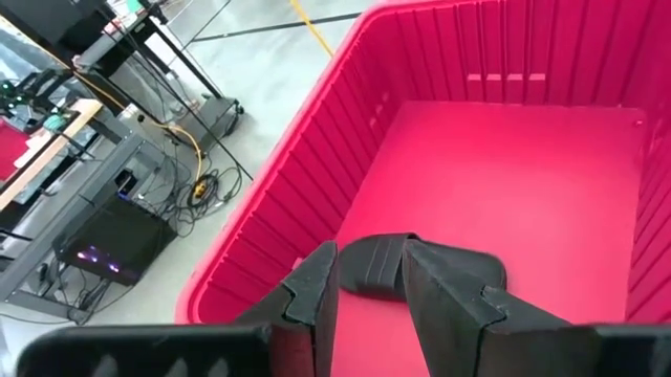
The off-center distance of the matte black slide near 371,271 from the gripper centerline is 3.5 cm to the right.
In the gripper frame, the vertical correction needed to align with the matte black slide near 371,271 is 20.8 cm down.
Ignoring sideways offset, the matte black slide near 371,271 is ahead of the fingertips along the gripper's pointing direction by 30.7 cm.
